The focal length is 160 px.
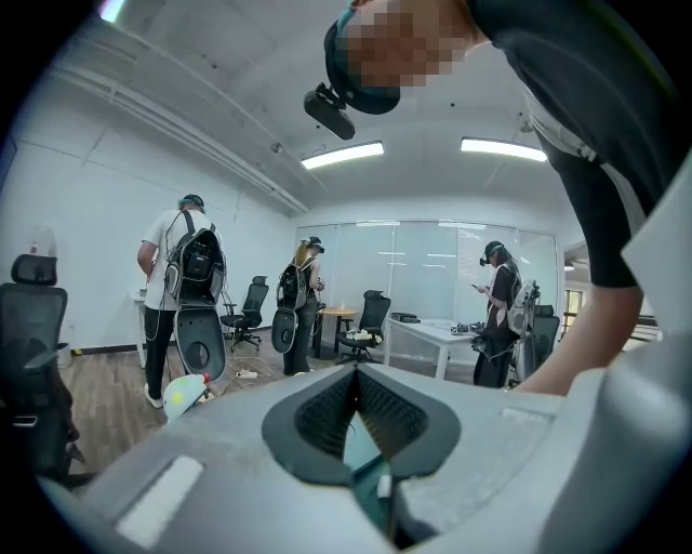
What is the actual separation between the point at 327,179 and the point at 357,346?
3.372m

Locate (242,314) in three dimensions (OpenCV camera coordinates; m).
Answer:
(-1.859, 0.605, 2.492)

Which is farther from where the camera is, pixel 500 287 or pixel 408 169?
pixel 408 169

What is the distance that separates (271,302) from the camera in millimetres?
3102

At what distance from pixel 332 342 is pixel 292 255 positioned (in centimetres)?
205.5

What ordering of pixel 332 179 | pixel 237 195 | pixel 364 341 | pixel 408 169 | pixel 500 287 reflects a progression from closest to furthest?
pixel 500 287, pixel 364 341, pixel 237 195, pixel 408 169, pixel 332 179

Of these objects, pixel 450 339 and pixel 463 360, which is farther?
pixel 463 360

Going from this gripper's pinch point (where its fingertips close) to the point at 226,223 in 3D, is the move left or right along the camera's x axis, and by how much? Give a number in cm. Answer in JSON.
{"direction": "left", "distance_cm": 196.9}

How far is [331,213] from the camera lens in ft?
10.320

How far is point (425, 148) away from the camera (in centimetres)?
215.4

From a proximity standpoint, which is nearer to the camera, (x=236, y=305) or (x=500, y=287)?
(x=500, y=287)

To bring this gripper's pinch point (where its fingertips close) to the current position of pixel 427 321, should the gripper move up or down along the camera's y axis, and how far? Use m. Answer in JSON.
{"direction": "down", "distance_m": 0.489}

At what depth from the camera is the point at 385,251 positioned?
2.707m

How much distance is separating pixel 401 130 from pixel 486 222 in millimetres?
1965

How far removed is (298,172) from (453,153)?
289.3 cm

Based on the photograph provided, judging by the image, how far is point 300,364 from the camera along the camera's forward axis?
1.679 metres

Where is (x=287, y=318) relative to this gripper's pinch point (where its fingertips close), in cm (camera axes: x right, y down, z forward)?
(-65.2, 34.7, 146.3)

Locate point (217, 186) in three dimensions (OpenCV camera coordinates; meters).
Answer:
(-2.051, -1.437, 1.914)

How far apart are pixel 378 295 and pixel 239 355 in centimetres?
208.4

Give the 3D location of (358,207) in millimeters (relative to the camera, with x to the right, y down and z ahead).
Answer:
(151, -1376, 2954)

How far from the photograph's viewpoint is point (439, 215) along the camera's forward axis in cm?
242.9

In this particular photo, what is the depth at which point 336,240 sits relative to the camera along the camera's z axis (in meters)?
3.044

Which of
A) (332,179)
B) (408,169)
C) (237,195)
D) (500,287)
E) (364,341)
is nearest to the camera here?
(500,287)

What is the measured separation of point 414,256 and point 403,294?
2.097 ft

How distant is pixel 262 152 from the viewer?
229.0 centimetres

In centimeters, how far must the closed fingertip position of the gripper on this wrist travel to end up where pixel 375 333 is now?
201.4

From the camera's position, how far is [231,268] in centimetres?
230.9
